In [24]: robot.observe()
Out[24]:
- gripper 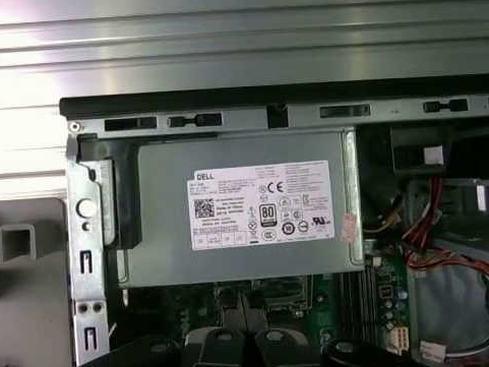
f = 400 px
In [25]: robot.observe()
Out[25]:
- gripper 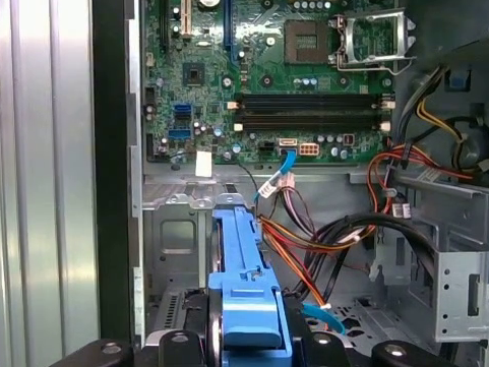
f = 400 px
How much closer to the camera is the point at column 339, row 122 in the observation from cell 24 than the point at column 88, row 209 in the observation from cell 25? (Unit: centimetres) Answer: 19.7 cm.
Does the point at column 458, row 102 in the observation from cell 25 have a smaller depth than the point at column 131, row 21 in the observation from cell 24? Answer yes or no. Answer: No.
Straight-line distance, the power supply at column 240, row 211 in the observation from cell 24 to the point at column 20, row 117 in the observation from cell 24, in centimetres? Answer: 25.7 cm.
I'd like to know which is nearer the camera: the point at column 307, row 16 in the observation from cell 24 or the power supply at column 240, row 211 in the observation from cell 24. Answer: The power supply at column 240, row 211 in the observation from cell 24.
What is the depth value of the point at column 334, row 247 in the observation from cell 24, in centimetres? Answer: 22.3 cm.
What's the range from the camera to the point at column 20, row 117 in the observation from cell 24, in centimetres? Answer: 35.3 cm.
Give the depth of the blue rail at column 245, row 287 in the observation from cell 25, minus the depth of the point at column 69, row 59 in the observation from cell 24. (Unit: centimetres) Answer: -22.5 cm.
